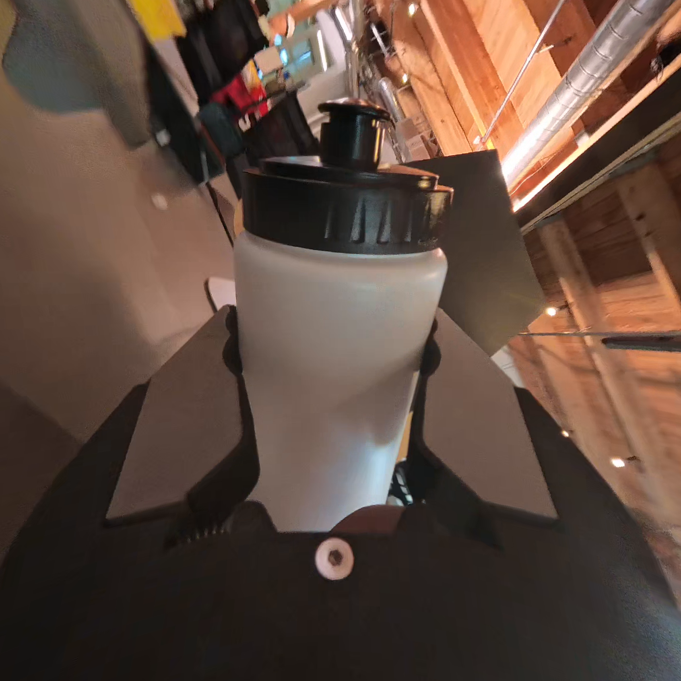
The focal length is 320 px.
Input: Compute the depth of point <257, 104> in camera coordinates. Answer in inches. Answer in JSON.
Output: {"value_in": 81.2}
Input: is point <492, 437> nearer to camera compared to point <226, 293>
Answer in JSON.
Output: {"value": true}
Input: When you look at this photo, can you tell me which of the two, point <217, 18> or point <133, 413>, is positioned farther away from the camera that took it? Answer in JSON.
Output: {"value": "point <217, 18>"}
Input: I want to know how far point <655, 380> is from the camera. Answer in inches. Answer in JSON.
Output: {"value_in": 139.3}
